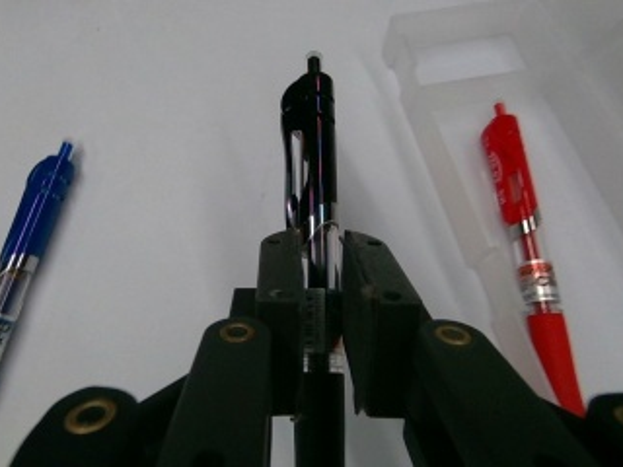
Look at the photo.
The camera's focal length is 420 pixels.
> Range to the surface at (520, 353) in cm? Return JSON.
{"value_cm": 15.3}
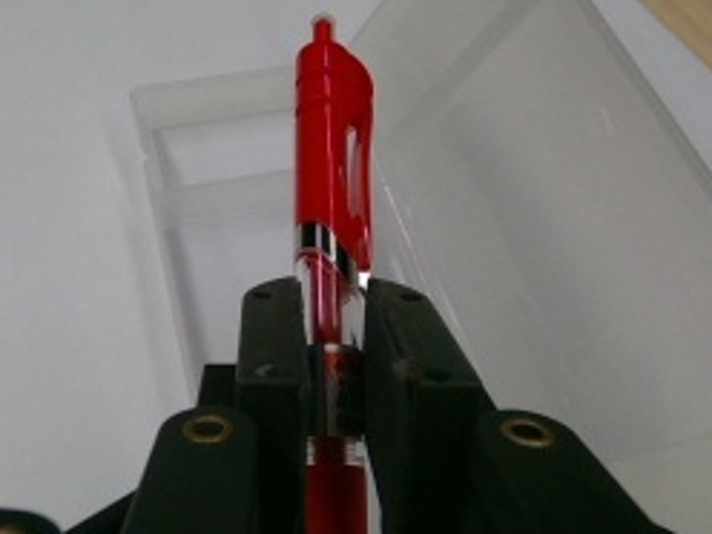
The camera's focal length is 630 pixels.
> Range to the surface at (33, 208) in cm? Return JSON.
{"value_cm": 19.0}
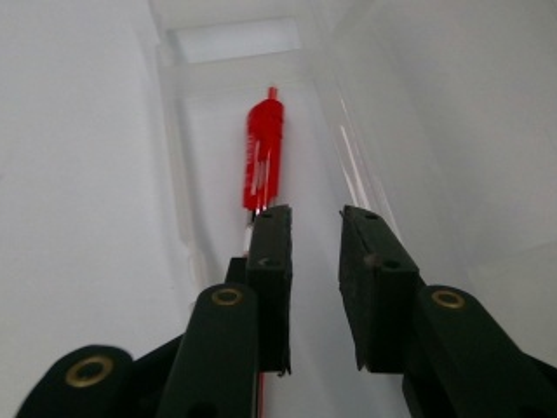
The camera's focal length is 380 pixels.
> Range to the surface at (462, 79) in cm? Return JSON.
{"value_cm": 18.7}
